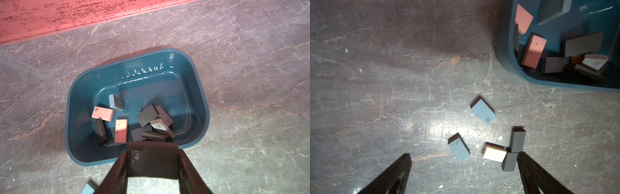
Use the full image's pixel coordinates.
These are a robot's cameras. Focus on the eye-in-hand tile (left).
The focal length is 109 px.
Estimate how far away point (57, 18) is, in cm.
35.7
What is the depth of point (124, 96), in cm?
25.9
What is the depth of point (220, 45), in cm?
26.4
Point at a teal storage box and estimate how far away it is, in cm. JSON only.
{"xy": [142, 80], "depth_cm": 26.3}
